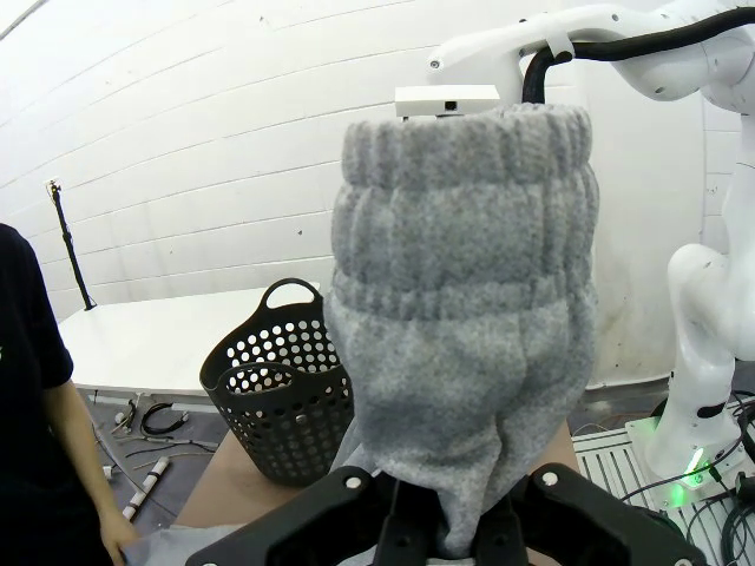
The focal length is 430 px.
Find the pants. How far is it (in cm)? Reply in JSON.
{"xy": [466, 305], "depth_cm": 7.6}
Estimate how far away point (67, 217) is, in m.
1.882
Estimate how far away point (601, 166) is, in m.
1.440
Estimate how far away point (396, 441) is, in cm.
8.7
